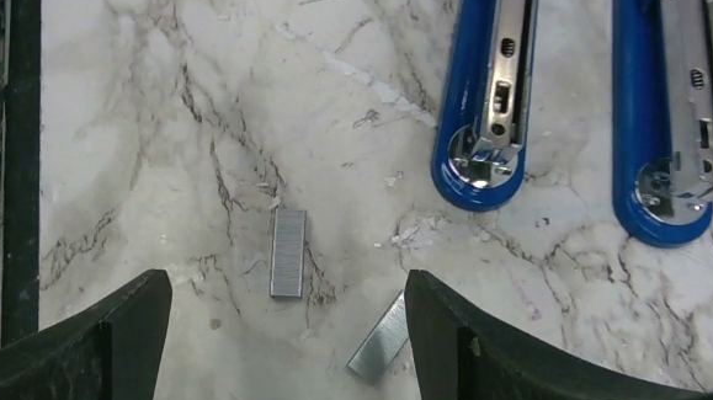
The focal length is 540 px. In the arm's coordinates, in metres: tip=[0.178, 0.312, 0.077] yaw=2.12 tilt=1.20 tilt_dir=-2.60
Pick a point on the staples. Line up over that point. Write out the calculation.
Staples: pixel (286, 251)
Where the gripper would land: (295, 314)
Offset right in the image ≈ -0.004 m
Offset up in the image ≈ 0.025 m
Image right, in the arm's axes = (cos(yaw), sin(yaw)) = (cos(2.12), sin(2.12)) = (-0.522, 0.853)
Image up, in the arm's axes = (-sin(yaw), cos(yaw)) = (-0.853, -0.522)
Move = offset right × image right + offset up × image up = -0.004 × (-0.522, 0.853) + 0.025 × (-0.853, -0.522) = (-0.019, -0.016) m
Target = tip + move = (0.178, 0.312) + (-0.019, -0.016) = (0.159, 0.296) m
Distance to move = √((-0.019)² + (-0.016)²) = 0.025 m
Lined up already (within 0.02 m)? 0.025 ≥ 0.02, so no
